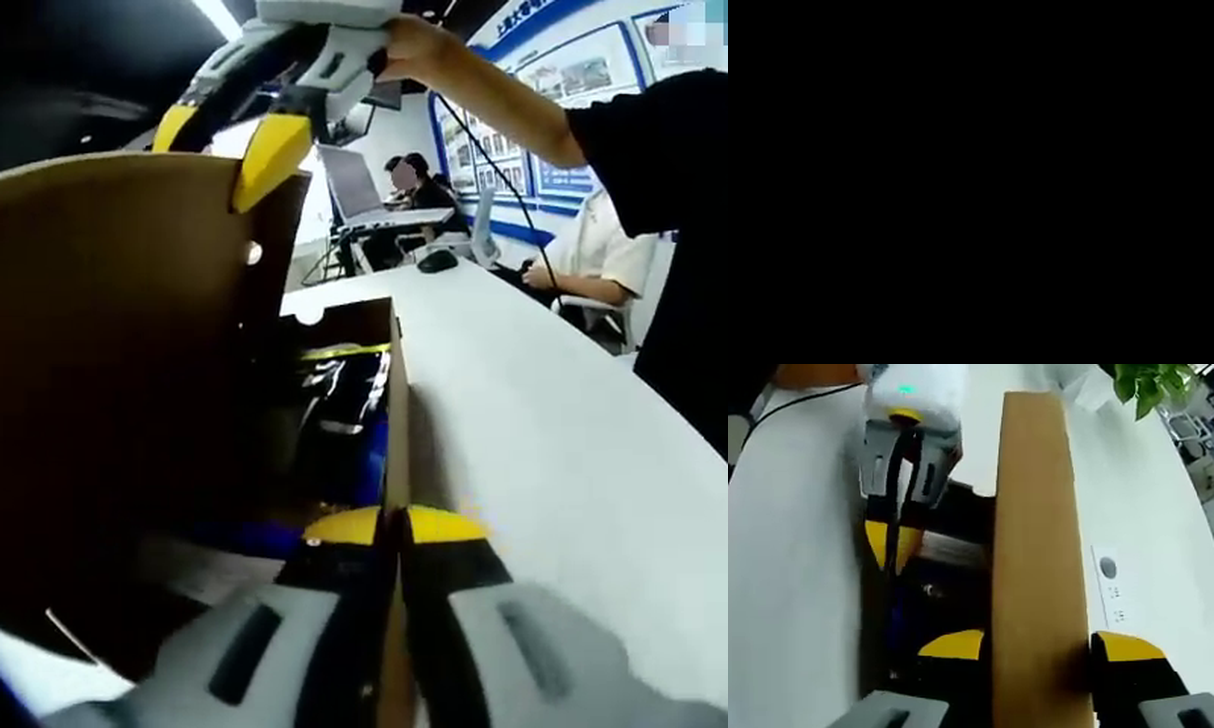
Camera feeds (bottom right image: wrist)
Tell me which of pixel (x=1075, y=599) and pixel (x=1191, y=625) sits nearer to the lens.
pixel (x=1075, y=599)
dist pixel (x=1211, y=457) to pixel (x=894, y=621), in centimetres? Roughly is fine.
409 centimeters
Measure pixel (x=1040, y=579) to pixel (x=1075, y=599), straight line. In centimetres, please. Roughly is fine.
2 centimeters
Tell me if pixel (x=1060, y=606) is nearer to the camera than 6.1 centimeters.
no
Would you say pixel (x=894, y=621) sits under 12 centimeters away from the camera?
no
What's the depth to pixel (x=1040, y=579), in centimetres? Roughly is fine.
12 centimeters
